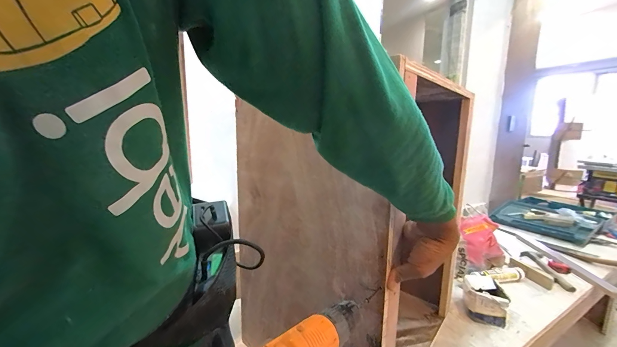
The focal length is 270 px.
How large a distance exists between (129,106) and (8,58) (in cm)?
5.0

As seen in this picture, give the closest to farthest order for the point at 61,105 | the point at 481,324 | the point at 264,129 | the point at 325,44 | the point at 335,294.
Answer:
1. the point at 61,105
2. the point at 325,44
3. the point at 335,294
4. the point at 264,129
5. the point at 481,324

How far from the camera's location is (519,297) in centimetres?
91.9

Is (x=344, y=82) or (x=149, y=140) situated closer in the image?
(x=149, y=140)

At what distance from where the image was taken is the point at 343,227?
0.480m

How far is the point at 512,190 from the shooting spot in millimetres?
1882

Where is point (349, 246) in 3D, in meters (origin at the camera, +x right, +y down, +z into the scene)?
(0.073, 0.130, 0.474)

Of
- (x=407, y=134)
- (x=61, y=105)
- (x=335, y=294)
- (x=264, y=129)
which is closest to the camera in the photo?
(x=61, y=105)

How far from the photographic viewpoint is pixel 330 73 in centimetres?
20.9

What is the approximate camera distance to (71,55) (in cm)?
13.4

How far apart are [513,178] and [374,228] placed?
201.5cm

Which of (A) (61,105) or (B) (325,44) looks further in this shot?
(B) (325,44)

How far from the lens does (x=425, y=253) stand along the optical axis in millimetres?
410

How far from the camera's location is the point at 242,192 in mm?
670

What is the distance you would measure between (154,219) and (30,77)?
10.9cm

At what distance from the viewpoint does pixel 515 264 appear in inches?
43.38

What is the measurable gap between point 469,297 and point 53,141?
1.034 meters

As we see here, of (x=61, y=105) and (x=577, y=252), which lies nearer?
(x=61, y=105)

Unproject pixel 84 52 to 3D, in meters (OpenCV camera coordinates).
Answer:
(-0.115, -0.062, 0.136)

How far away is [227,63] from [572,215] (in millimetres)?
1909

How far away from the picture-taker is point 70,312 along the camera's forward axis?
0.607 ft

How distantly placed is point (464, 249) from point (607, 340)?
100.7 cm

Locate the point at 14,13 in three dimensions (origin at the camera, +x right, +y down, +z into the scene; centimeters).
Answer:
(-13.3, -7.2, 12.0)
